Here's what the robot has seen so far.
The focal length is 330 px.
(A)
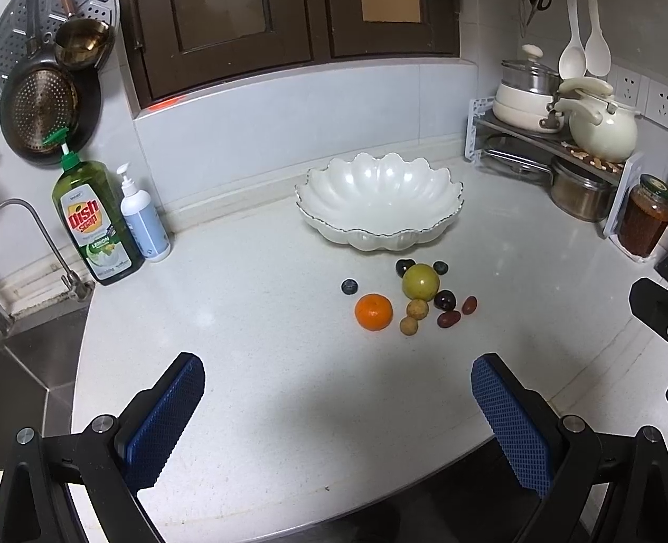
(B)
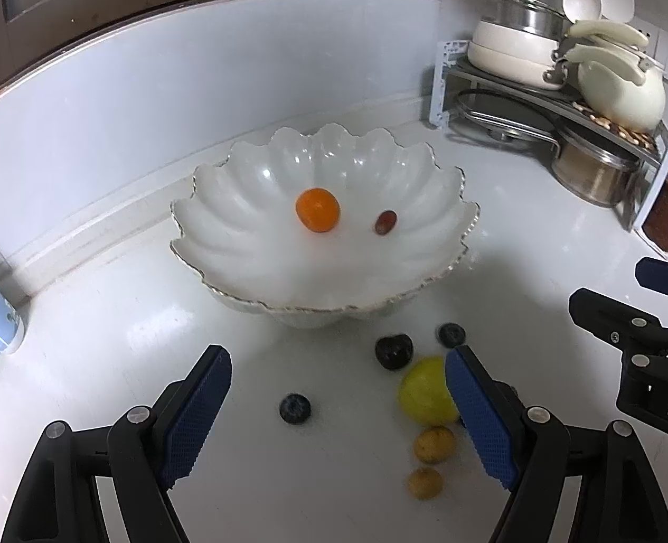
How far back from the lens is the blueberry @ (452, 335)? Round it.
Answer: 0.24m
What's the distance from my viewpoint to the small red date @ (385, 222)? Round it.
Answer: 0.32m
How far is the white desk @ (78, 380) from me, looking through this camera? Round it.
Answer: 0.23m
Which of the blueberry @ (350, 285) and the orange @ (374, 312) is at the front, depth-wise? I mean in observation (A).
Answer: The orange
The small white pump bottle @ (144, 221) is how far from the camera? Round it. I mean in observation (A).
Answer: 0.49m
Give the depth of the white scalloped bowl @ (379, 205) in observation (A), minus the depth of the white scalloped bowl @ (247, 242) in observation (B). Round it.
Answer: 0.27m
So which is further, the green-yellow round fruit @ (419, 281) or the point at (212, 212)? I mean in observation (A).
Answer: The point at (212, 212)
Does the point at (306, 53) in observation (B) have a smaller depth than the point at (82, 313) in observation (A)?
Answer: Yes
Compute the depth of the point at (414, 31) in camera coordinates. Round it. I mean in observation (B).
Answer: 0.43m
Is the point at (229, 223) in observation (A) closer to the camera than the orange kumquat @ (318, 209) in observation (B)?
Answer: No
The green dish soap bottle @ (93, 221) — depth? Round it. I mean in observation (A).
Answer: 0.43m
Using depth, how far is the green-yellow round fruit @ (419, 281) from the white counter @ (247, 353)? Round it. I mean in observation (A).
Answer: 0.23m
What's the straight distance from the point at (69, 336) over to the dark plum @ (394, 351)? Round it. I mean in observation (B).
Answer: 0.33m
